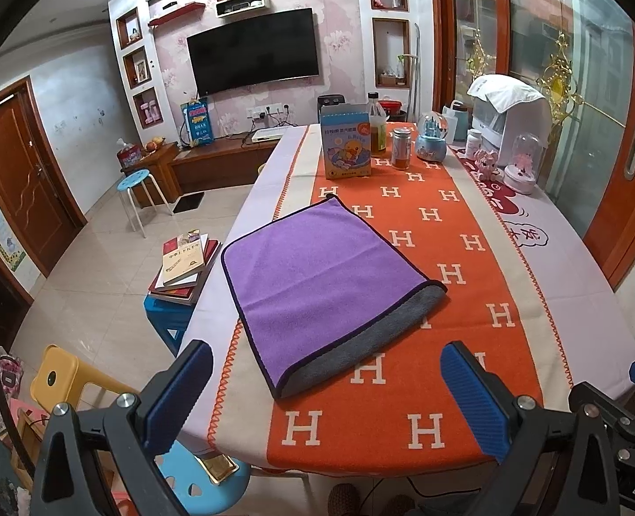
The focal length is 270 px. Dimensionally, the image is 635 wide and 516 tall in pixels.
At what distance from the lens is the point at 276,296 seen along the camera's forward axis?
436mm

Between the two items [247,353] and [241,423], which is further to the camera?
[247,353]

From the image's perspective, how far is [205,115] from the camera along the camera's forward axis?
7.116 ft

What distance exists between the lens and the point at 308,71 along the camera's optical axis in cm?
188.5

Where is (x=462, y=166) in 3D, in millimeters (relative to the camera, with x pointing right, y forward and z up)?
(450, 729, 287)

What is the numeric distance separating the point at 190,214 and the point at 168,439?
91.95 inches

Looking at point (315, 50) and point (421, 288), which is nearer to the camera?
point (421, 288)

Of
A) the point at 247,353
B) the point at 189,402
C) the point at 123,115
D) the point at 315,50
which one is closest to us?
the point at 189,402

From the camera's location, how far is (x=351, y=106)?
59.7 centimetres

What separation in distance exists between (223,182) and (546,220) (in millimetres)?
2404

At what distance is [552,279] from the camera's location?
1.286ft

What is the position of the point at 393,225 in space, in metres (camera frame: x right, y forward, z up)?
(0.156, 0.544, 0.068)

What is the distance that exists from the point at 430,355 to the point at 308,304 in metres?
0.198

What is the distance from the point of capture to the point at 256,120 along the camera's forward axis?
89.01 inches

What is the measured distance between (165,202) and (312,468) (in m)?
2.401

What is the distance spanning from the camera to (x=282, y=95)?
2094mm

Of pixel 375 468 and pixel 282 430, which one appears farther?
pixel 282 430

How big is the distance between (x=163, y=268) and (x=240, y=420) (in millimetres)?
668

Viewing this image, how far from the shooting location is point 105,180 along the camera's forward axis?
9.152 feet

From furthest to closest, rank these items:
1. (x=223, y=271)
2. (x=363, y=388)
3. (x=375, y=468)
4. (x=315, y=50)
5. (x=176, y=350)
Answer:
(x=315, y=50) → (x=176, y=350) → (x=223, y=271) → (x=363, y=388) → (x=375, y=468)

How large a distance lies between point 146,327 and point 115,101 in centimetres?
345.7

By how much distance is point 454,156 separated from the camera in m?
0.784

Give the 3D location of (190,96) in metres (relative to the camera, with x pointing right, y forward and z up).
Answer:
(-1.206, 2.054, 1.538)
